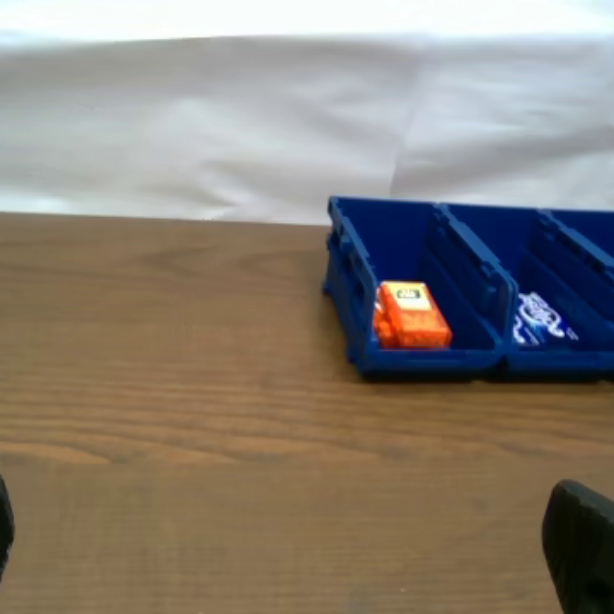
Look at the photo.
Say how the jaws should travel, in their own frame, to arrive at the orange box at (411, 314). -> 8.5 cm right, 10.5 cm down, 28.3 cm forward
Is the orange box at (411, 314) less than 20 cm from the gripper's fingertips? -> nope
